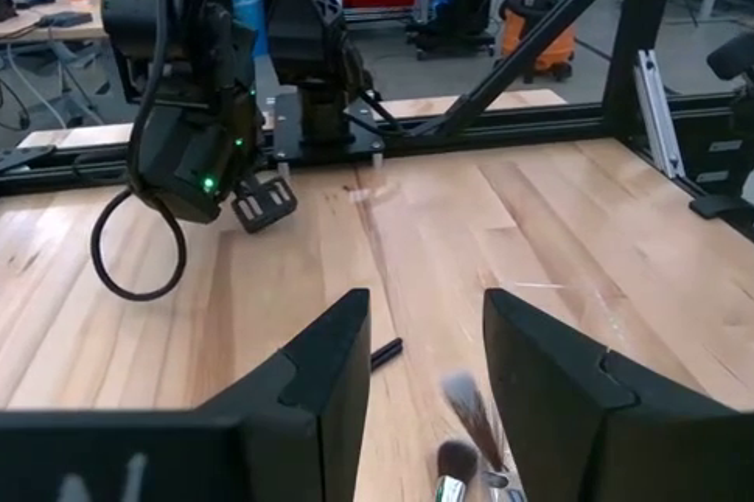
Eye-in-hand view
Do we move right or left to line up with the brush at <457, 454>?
The answer is right.
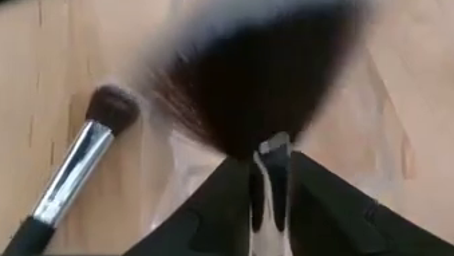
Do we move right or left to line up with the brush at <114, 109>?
The answer is left.
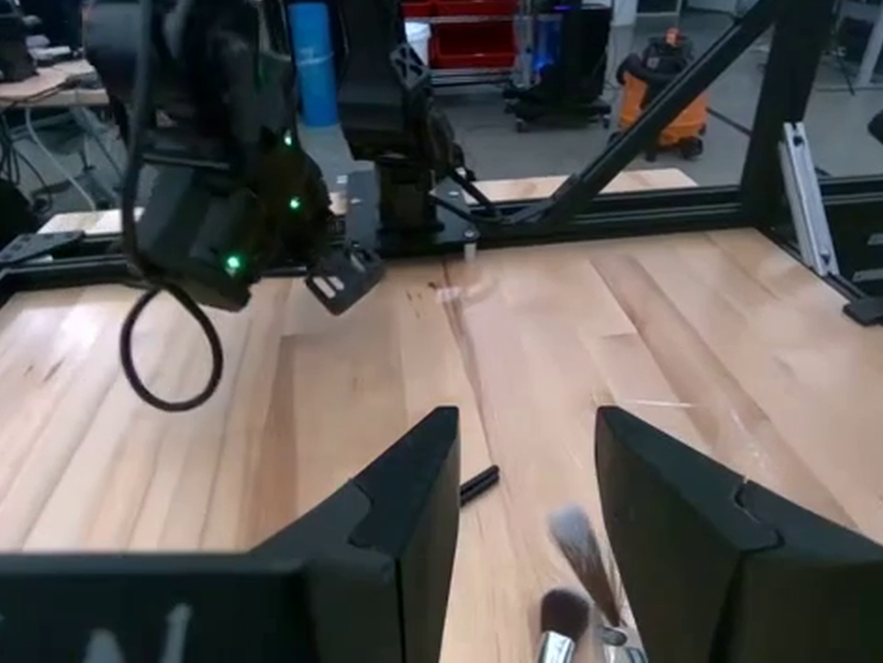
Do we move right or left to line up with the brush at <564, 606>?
The answer is right.
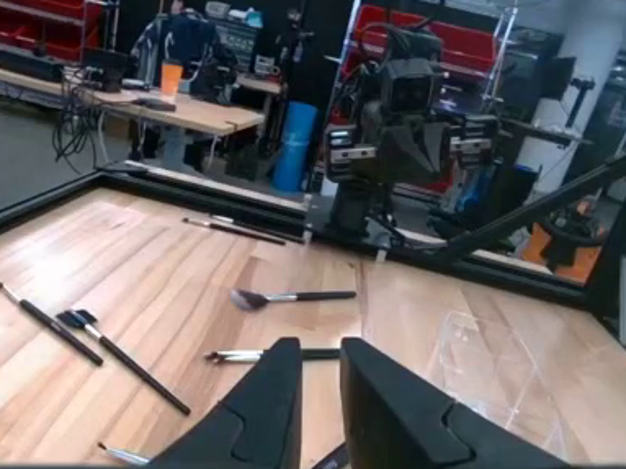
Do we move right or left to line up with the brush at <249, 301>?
The answer is left.
